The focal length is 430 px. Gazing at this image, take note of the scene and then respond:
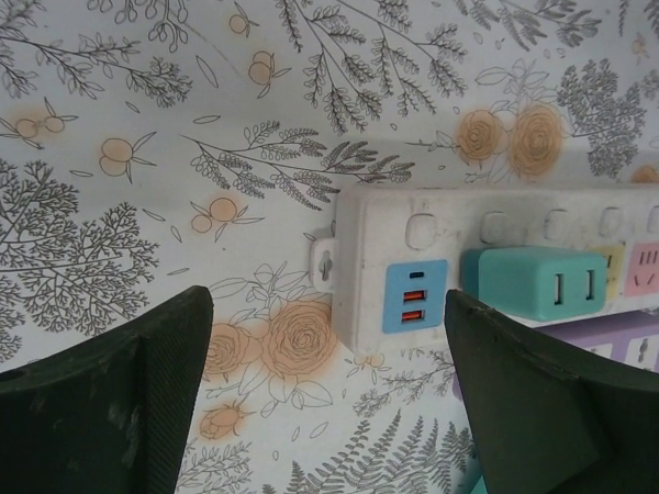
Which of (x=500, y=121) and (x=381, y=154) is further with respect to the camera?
(x=500, y=121)

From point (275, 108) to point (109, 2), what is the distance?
0.072 metres

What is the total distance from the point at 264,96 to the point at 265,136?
17 millimetres

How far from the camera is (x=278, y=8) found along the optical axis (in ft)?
0.580

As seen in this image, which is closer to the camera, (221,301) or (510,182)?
(221,301)

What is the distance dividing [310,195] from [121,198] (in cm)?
8.1

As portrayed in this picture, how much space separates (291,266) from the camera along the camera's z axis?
8.19 inches

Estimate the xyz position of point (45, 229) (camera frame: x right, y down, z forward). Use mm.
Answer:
(-111, -7, 164)

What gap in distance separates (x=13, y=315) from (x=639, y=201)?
0.319 m

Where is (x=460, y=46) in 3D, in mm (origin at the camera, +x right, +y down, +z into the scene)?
(66, -100, 214)

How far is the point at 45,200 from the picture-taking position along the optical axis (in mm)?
162

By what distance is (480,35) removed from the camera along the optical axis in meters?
0.216

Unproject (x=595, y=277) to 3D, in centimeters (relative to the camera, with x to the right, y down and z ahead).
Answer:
(11.0, 1.2, 17.7)

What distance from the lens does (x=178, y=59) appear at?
167 millimetres

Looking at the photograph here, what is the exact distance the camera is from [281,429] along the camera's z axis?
0.229 m

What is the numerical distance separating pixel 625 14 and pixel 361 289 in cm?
22.9

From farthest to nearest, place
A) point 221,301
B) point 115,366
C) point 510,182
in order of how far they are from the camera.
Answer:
point 510,182 > point 221,301 > point 115,366

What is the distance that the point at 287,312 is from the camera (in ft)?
0.699

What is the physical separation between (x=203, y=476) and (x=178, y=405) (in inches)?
5.01

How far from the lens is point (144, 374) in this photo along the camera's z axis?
3.77 inches

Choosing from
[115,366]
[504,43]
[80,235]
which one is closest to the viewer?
[115,366]

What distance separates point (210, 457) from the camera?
21.6cm

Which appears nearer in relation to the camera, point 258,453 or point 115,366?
point 115,366
